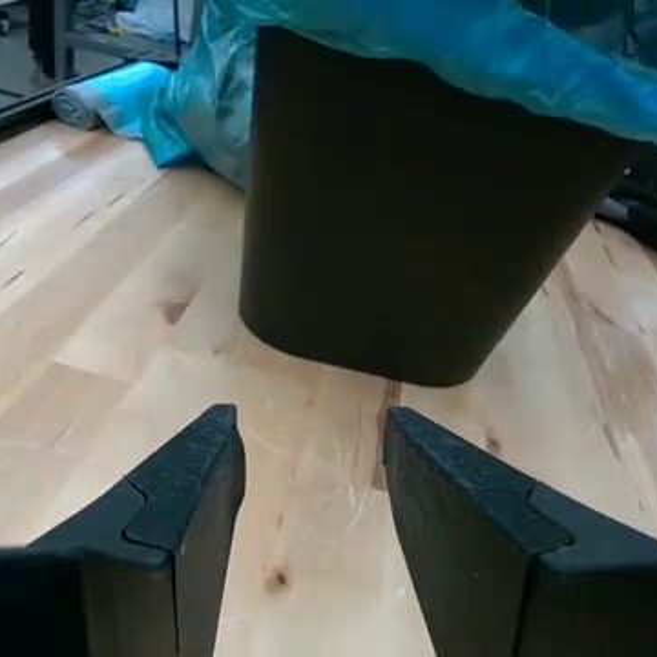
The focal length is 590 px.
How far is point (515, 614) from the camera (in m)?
0.063
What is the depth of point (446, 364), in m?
0.316
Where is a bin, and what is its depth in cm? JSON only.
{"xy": [427, 190], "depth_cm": 25.7}
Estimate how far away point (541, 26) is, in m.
0.198
